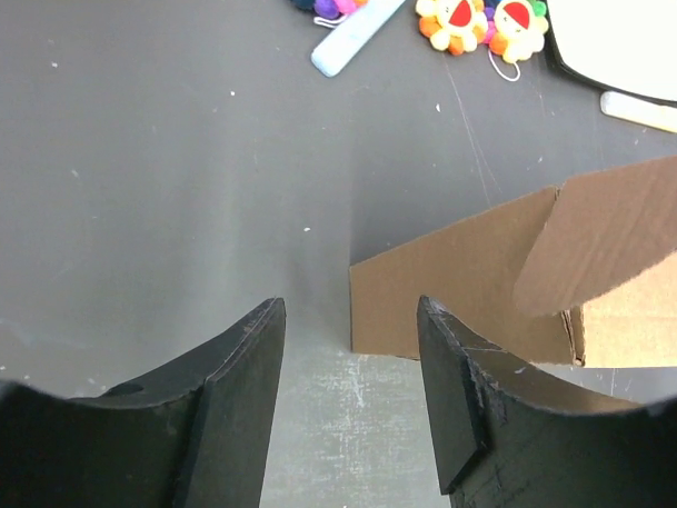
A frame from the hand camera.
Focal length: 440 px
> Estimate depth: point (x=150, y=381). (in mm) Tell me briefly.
The depth of point (x=150, y=381) is 80 millimetres.
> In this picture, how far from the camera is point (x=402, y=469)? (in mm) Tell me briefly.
The scene depth at point (x=402, y=469) is 299 millimetres.
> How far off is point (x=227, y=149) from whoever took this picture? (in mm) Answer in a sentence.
From the viewpoint of this photo, point (x=227, y=149) is 291 millimetres away.
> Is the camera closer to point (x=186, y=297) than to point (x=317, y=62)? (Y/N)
Y
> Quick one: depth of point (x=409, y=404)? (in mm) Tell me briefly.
From the lens, point (x=409, y=404) is about 309 millimetres away.
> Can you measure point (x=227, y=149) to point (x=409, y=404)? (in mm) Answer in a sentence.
The real-world distance between point (x=227, y=149) and point (x=409, y=404) is approximately 217 millimetres.
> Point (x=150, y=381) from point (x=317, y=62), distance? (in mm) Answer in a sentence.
In the real scene, point (x=150, y=381) and point (x=317, y=62) are separated by 290 millimetres, point to point.
